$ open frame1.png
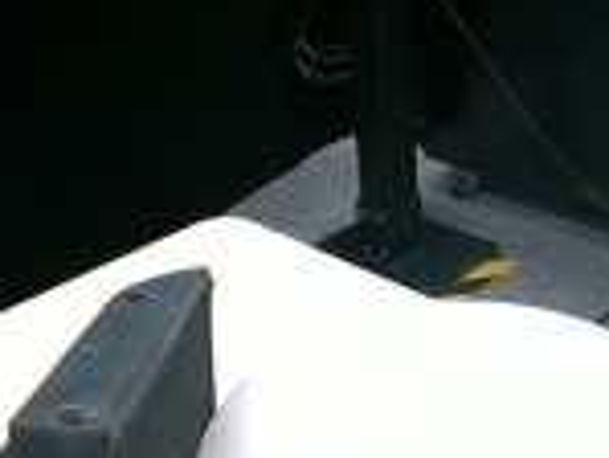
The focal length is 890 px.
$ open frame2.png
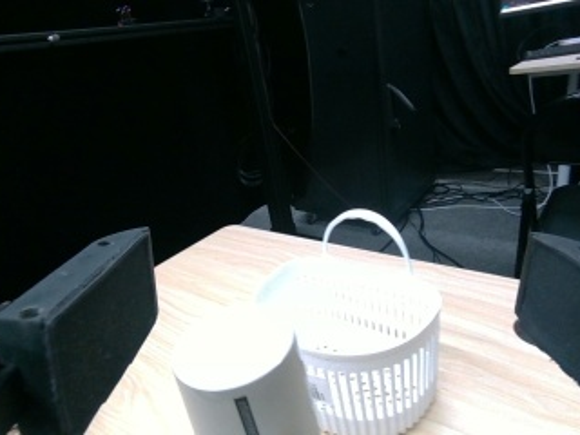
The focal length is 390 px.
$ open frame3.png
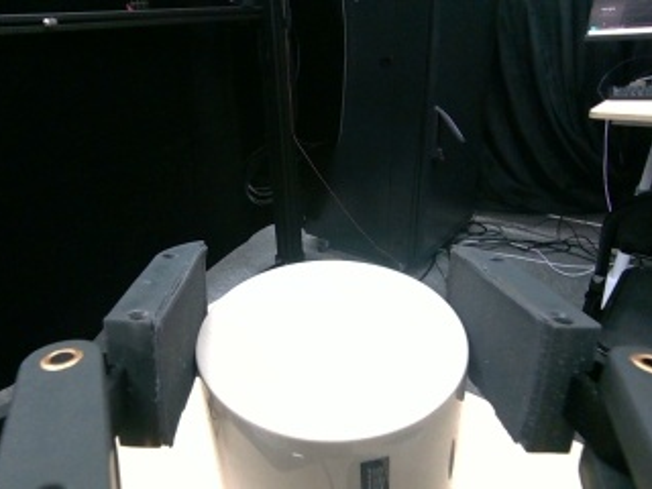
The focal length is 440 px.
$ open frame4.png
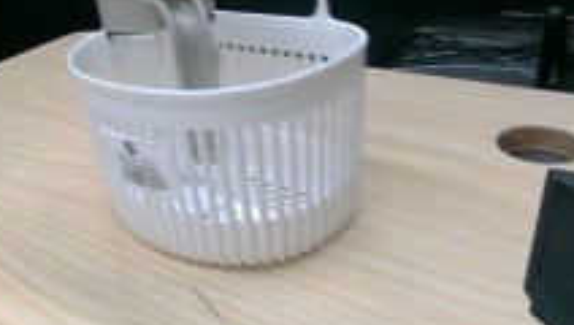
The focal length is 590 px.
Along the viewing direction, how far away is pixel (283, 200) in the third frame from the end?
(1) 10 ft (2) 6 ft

2

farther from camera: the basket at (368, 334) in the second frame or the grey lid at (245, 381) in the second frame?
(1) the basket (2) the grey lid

1

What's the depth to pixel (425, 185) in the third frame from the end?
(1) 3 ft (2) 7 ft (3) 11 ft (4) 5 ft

2

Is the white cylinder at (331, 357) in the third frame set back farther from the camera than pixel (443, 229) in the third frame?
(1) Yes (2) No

2

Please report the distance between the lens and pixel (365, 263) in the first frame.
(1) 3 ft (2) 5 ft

2

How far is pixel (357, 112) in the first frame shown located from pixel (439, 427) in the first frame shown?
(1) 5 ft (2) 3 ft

1

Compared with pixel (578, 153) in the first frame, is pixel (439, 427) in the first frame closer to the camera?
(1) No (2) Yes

2

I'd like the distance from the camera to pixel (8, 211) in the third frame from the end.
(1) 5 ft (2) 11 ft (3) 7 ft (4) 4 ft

4

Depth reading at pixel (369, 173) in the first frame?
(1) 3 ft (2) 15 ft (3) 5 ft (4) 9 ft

3

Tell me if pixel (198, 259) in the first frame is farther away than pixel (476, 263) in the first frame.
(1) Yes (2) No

2

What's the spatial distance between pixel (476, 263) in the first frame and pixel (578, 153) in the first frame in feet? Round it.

1 ft.

